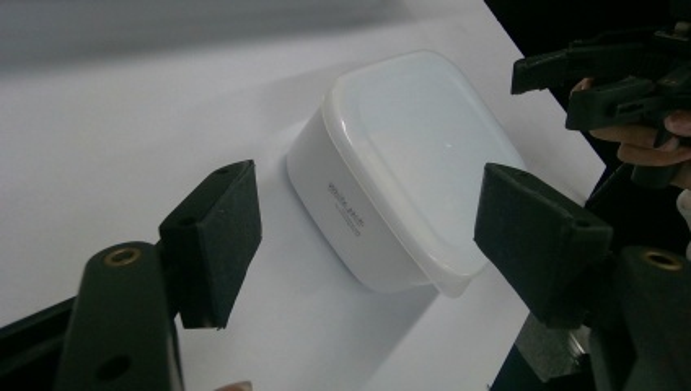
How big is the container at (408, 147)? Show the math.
Physical size ≈ 10.8 cm
Edge pixels: (337, 79), (479, 273)
Size in pixels = √((479 − 337)² + (273 − 79)²) = 240 px
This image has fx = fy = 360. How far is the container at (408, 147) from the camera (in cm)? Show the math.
Depth = focal length × physical size / size in pixels = 360 × 10.8 / 240 = 16.2 cm
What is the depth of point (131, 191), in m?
0.155
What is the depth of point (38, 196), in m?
0.137
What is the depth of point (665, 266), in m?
0.069
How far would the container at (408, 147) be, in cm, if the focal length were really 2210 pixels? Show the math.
Depth = focal length × physical size / size in pixels = 2210 × 10.8 / 240 = 99.5 cm
